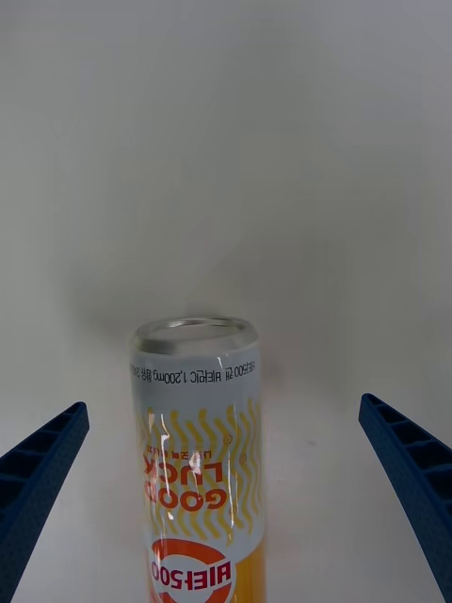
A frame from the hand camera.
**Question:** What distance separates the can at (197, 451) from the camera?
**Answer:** 13.1 cm.

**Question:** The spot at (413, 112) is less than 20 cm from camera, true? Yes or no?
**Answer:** Yes.

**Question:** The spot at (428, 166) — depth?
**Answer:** 15.0 cm.

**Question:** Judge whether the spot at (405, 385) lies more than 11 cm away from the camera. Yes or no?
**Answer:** Yes.

